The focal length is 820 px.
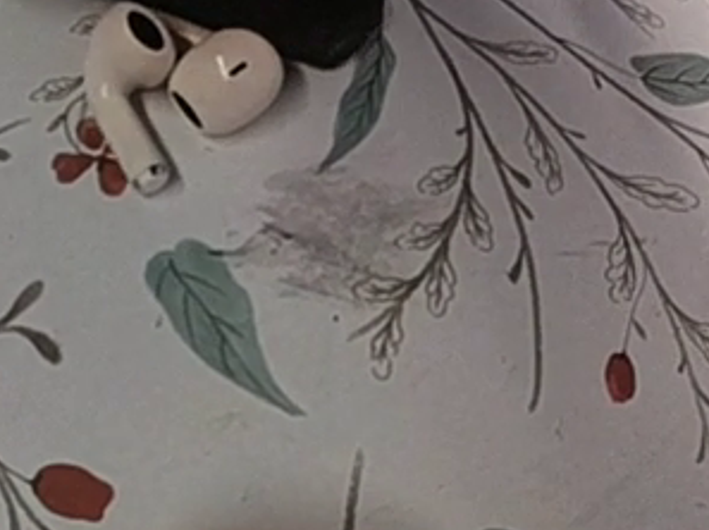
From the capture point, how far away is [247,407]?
0.113 meters

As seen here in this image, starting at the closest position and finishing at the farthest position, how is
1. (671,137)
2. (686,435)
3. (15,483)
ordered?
(15,483) < (686,435) < (671,137)

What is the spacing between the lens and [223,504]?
0.106 meters

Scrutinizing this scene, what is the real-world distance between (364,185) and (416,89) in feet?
0.075

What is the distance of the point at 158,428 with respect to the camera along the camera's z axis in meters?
0.109

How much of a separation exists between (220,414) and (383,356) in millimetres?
25

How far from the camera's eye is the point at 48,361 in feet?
0.363

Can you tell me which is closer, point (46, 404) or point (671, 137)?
point (46, 404)

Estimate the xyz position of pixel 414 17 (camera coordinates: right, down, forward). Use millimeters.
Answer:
(12, -47, 150)

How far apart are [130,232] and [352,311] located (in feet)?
0.118

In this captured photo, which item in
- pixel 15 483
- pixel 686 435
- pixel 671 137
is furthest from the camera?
pixel 671 137

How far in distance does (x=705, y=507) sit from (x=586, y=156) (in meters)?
0.064

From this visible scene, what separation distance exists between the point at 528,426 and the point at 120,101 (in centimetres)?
8.2

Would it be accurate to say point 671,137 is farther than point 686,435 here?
Yes

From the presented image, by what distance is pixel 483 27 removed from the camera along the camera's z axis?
152mm

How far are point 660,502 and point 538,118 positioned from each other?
70 mm

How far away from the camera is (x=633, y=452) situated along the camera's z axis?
0.392ft

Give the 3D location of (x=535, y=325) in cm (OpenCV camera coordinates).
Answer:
(2.9, 0.9, 12.6)

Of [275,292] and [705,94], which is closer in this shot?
[275,292]

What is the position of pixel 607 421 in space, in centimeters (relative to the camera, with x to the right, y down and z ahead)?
(4.0, 2.4, 12.1)

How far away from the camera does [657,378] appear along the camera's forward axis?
0.126 m

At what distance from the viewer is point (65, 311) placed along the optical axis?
0.114 metres

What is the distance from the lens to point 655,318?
5.13 inches
